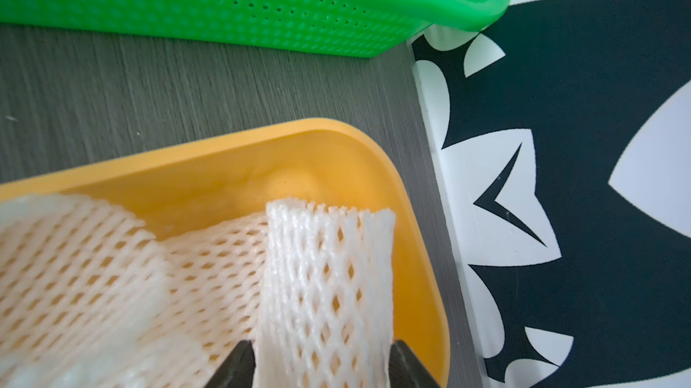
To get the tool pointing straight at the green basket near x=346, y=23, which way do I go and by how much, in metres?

0.011 right, then 0.107 up

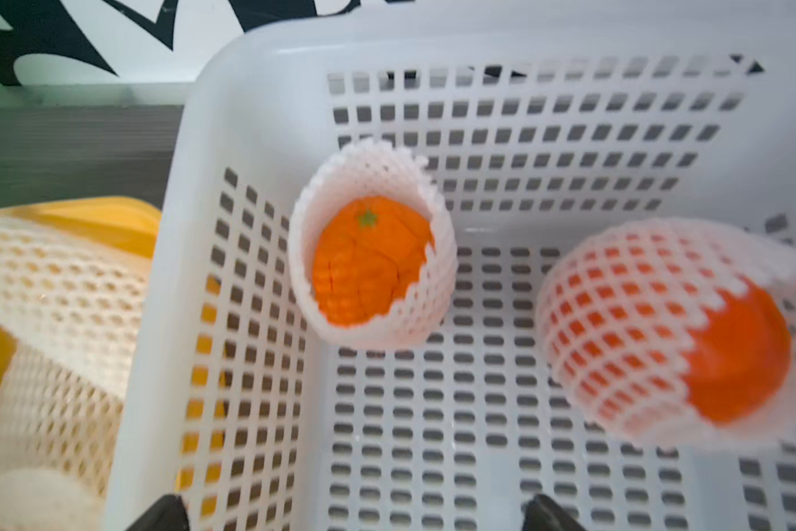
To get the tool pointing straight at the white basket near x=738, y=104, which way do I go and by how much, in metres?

0.147 right, then 0.082 up

